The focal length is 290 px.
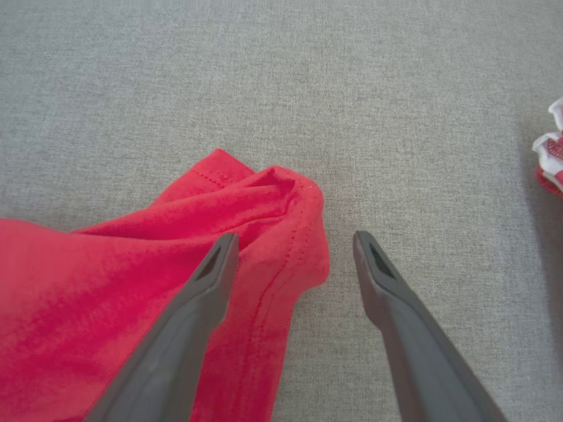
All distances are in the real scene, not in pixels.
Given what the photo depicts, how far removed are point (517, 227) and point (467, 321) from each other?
5.9cm

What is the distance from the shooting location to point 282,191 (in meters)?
0.138

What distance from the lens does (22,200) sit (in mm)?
156

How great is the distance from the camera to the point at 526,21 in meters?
0.197

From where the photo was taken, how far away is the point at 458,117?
165 mm

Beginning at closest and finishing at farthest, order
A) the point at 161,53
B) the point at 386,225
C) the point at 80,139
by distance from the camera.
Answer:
1. the point at 386,225
2. the point at 80,139
3. the point at 161,53

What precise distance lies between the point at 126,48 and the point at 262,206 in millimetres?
141

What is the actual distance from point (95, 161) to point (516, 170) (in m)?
0.235

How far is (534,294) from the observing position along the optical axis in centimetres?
13.2

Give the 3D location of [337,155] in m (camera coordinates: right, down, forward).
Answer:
(0.031, -0.031, 0.158)

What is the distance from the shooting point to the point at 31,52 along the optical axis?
0.194m

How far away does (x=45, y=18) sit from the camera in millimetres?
207

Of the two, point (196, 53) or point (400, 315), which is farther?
point (196, 53)

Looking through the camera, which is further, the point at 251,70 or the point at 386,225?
the point at 251,70

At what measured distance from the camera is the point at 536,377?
12.1cm

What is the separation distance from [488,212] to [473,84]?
3.37 inches

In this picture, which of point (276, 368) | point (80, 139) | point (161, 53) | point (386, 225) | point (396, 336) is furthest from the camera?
point (161, 53)

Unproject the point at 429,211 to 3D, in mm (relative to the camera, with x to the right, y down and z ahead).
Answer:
(79, 0, 147)

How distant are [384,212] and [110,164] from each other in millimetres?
148

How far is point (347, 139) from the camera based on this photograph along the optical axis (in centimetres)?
16.2

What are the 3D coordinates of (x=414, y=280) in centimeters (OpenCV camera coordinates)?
(6.7, 3.5, 13.6)

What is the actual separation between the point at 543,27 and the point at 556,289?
0.641ft

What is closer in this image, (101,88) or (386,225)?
(386,225)
